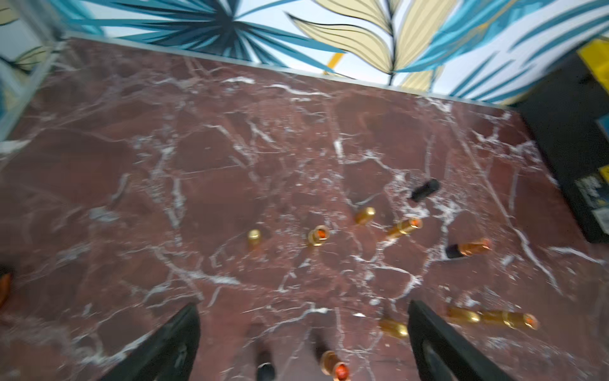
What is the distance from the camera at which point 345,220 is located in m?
0.330

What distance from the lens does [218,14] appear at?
37.4cm

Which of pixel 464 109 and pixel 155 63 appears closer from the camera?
pixel 155 63

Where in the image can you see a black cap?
(265, 371)

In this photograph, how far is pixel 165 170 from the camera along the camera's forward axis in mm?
305

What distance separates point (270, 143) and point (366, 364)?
31.9 cm

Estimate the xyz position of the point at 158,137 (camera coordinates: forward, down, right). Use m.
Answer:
(0.322, -0.074, -0.221)

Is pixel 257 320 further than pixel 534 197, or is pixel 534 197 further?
pixel 534 197

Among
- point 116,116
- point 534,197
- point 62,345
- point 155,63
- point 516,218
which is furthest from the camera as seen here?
point 534,197

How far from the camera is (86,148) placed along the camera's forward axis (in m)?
0.294

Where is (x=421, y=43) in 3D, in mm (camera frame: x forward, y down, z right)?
(431, -277, 238)

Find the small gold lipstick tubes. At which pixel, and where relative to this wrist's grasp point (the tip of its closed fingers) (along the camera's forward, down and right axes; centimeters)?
[403,228], offset (20.3, 0.0, 14.0)

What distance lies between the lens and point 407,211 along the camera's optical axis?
359mm

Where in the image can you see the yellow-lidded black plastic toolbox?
[567, 138]

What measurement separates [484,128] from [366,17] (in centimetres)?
35.8

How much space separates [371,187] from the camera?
364mm

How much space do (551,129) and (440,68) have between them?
0.905 feet

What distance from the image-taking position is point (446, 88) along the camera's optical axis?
0.529 m

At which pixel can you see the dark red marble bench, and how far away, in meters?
(165, 182), 0.298 meters

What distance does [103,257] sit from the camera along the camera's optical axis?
0.817ft

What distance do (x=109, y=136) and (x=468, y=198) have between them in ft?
1.984
